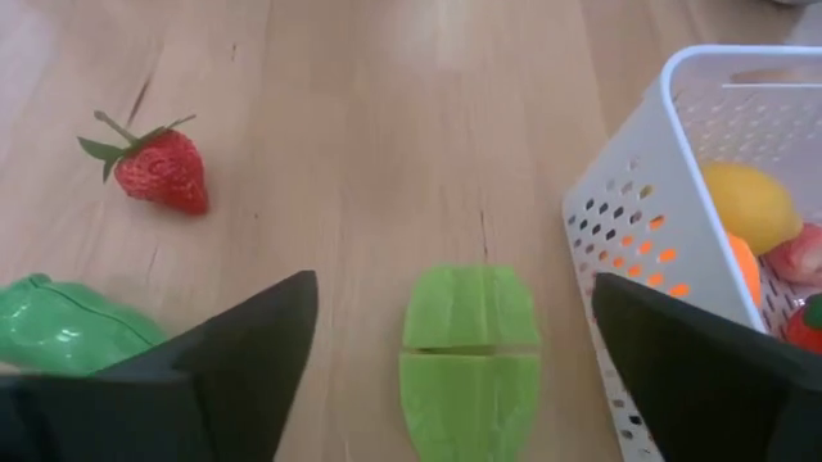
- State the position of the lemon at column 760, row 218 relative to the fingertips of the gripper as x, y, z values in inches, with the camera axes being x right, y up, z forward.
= (5.3, 0.9, 2.4)
